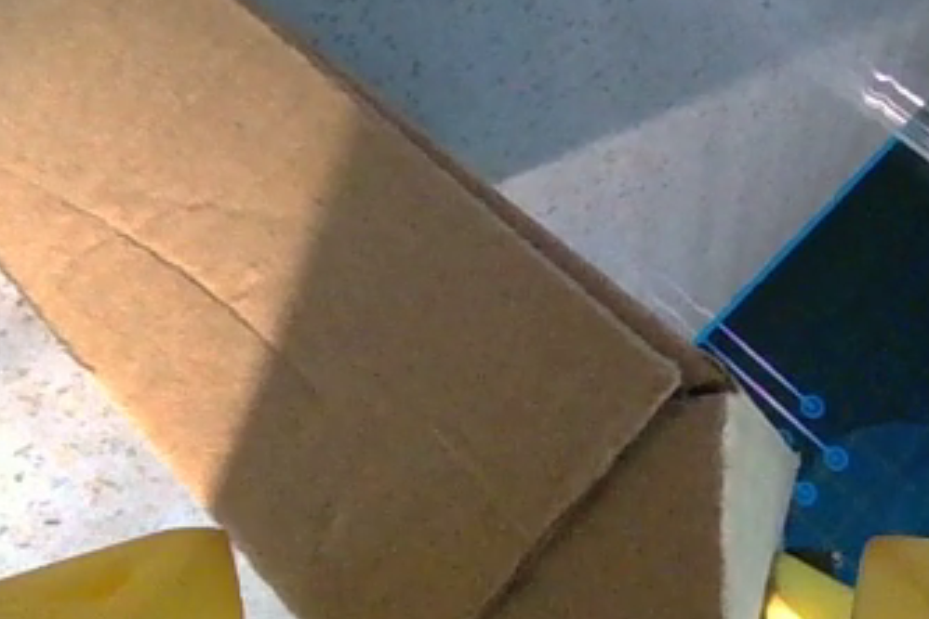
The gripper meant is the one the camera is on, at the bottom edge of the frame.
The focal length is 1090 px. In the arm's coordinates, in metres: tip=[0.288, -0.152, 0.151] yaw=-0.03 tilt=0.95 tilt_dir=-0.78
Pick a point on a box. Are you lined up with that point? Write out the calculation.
Box: at (199, 252)
Spot straight below the gripper: (460, 506)
Offset right in the image ≈ -0.001 m
Offset up in the image ≈ -0.001 m
Image right, in the arm's axes = (cos(yaw), sin(yaw)) = (cos(-0.03), sin(-0.03)) = (1.000, -0.030)
Image up, in the arm's axes = (-sin(yaw), cos(yaw)) = (0.030, 1.000)
Move = offset right × image right + offset up × image up = -0.001 × (1.000, -0.030) + (-0.001) × (0.030, 1.000) = (-0.001, -0.001) m
Target = tip + move = (0.288, -0.152) + (-0.001, -0.001) = (0.287, -0.153) m
Length of the move = √((-0.001)² + (-0.001)²) = 0.001 m
Lined up (within 0.02 m)? 0.001 < 0.02, so yes
